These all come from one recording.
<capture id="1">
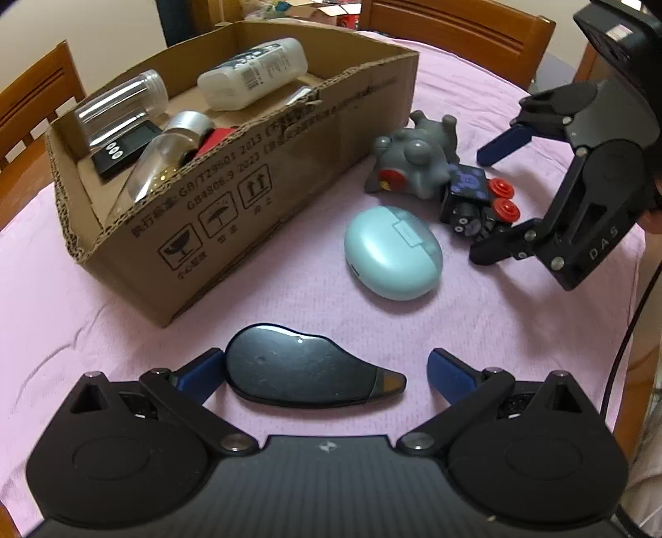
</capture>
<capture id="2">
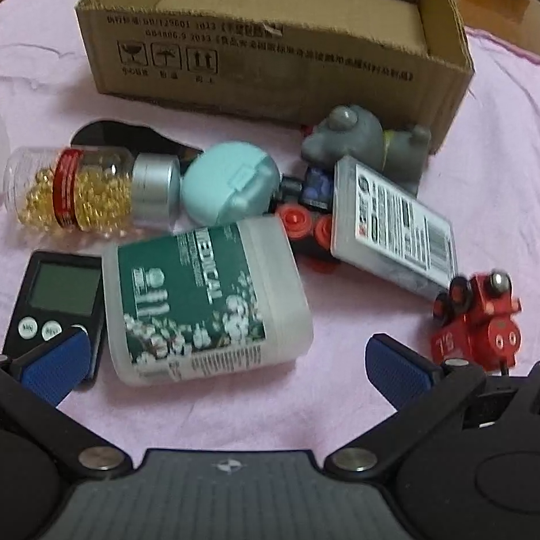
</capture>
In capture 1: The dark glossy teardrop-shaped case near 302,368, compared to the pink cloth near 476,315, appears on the left side in the image.
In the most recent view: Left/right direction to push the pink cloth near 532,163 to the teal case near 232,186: left.
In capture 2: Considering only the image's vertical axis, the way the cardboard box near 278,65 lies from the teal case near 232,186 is up.
